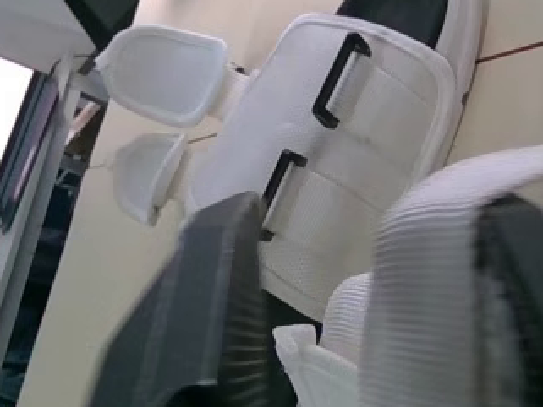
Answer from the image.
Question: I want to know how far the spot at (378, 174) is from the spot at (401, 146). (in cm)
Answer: About 1.3 centimetres

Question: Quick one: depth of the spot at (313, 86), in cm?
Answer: About 23.1 centimetres

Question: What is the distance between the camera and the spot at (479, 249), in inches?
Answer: About 3.4 inches

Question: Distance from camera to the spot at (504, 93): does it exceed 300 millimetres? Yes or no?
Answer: No

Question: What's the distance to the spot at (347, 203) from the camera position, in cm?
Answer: About 22.9 centimetres

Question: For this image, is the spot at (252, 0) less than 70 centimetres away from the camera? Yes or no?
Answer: Yes

